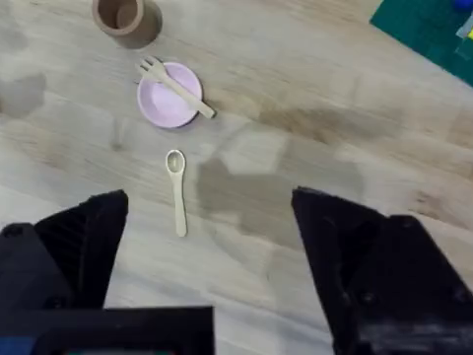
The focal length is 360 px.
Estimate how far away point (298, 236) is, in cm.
45.0
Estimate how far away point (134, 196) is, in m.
0.47
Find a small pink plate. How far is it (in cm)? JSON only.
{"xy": [167, 109], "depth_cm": 44.5}
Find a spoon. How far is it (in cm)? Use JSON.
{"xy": [175, 158], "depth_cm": 45.6}
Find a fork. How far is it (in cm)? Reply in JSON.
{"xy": [151, 68], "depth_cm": 43.7}
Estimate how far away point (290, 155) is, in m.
0.44
